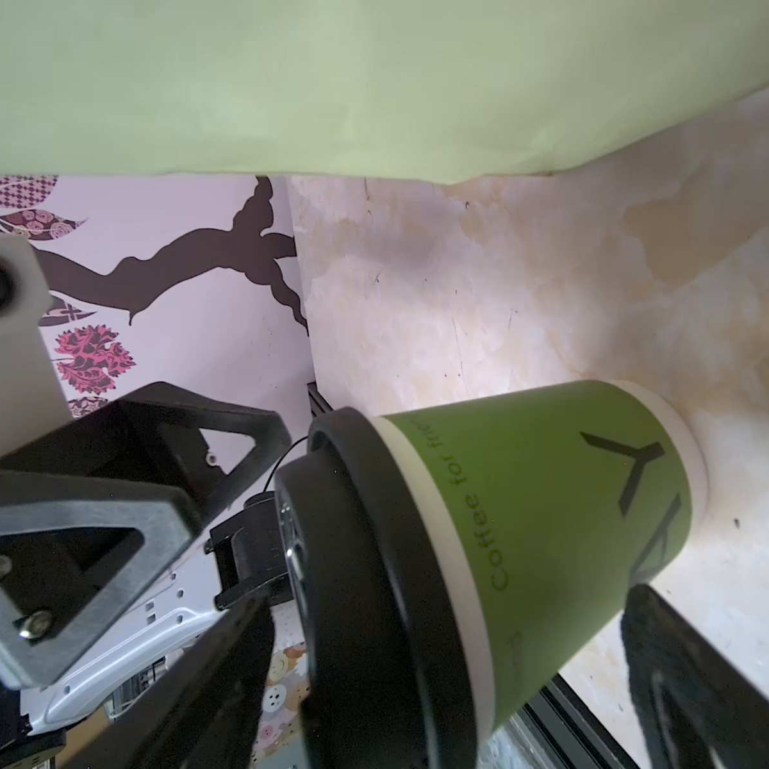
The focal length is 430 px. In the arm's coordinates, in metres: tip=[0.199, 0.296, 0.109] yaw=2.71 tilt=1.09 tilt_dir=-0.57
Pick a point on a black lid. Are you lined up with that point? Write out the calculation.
Black lid: at (380, 585)
Going straight down, the gripper lands at: (657, 506)
Offset right in the picture: about 0.003 m
Offset up in the picture: about 0.016 m, after correcting for the viewing angle (in raw pixels, the point is below the landing spot)
Picture right, in the arm's axes = (cos(yaw), sin(yaw)) = (cos(2.71), sin(2.71)) = (-0.908, 0.418)
Picture up, in the arm's axes = (-sin(yaw), cos(yaw)) = (-0.418, -0.908)
Move = offset right * picture right + offset up * picture up = 0.003 * (-0.908, 0.418) + 0.016 * (-0.418, -0.908) = (-0.009, -0.013) m
Target = tip + move = (0.199, 0.296) + (-0.009, -0.013) = (0.190, 0.283) m
Distance to move = sqrt((-0.009)^2 + (-0.013)^2) = 0.016 m
Lined up (within 0.02 m)? 0.016 < 0.02, so yes
